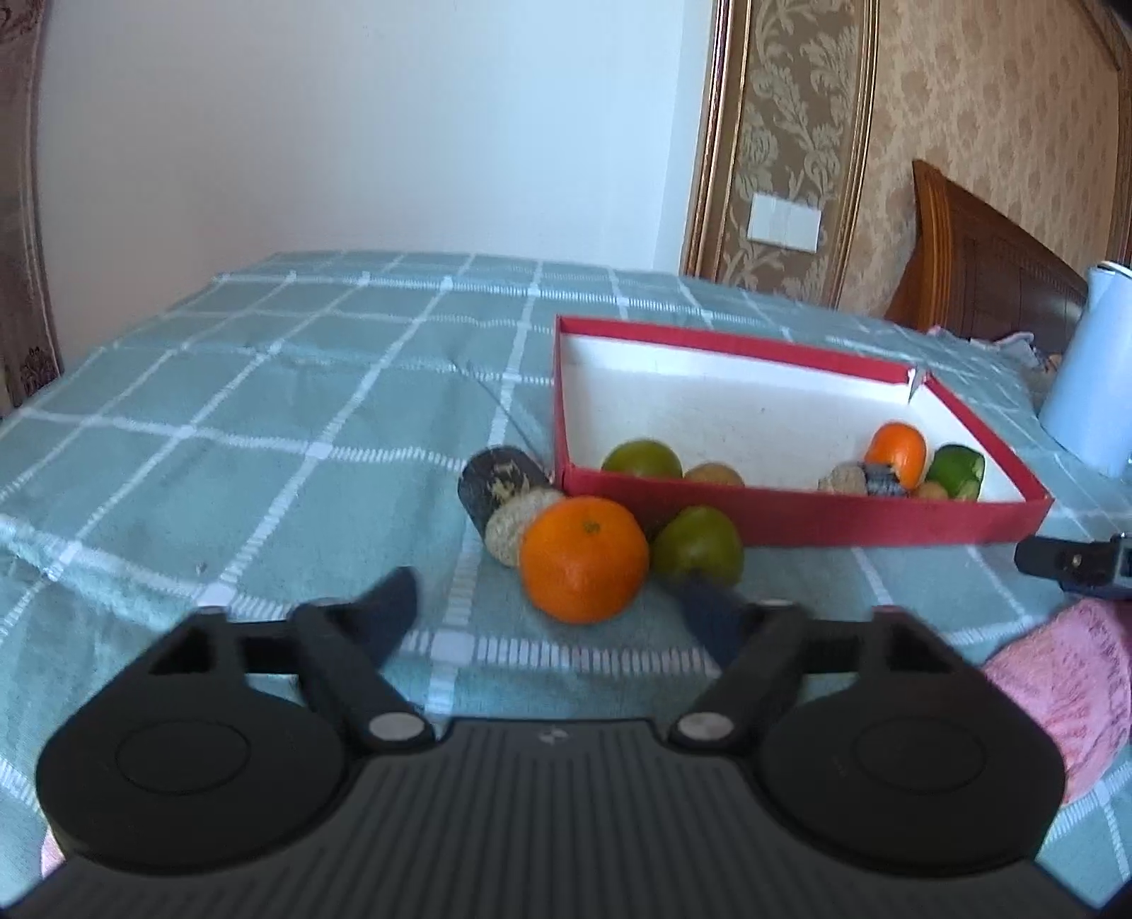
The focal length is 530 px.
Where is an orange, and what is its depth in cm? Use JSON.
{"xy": [584, 553], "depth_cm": 15.2}
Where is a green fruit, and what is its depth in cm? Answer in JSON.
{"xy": [701, 541], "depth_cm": 16.9}
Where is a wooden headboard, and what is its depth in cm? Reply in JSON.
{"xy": [976, 276], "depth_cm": 93.9}
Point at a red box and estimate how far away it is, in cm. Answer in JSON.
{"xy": [780, 413], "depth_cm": 31.8}
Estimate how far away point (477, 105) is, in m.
0.695
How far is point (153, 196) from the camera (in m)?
0.601
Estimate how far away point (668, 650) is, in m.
0.160
